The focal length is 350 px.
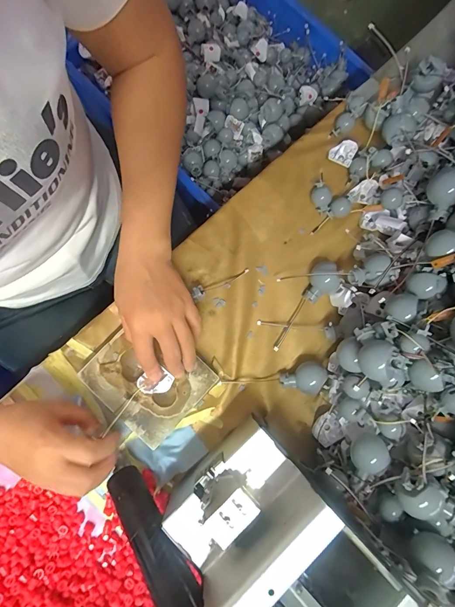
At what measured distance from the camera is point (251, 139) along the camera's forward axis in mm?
615

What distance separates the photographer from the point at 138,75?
0.301 m

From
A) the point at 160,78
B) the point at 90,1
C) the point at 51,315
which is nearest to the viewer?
the point at 90,1

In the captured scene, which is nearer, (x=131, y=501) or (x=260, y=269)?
(x=131, y=501)

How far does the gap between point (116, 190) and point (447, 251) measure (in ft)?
1.298

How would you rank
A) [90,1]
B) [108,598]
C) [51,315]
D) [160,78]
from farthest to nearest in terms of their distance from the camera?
[51,315]
[108,598]
[160,78]
[90,1]

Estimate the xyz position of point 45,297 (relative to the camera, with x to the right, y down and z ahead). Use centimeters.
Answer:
(-23.2, -0.8, 44.0)

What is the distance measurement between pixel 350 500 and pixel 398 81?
0.476m

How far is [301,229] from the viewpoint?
433 mm

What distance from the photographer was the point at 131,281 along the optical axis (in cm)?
32.4

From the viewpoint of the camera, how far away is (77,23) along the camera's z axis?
0.240 meters

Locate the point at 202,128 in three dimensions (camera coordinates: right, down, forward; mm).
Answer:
(-46, -320, 630)

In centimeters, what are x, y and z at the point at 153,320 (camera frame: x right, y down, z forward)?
(-6.8, 1.6, 32.0)

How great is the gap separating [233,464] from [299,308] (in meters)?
0.192

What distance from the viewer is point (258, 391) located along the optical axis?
400 mm

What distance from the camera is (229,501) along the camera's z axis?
28.8 centimetres

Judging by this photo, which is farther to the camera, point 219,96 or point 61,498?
point 219,96

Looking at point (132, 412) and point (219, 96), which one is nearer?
point (132, 412)

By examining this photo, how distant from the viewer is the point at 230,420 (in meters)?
0.394

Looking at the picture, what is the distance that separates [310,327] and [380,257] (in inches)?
4.40

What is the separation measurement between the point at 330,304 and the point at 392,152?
204mm

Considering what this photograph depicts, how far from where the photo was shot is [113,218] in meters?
0.457

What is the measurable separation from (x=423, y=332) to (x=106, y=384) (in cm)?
31.6
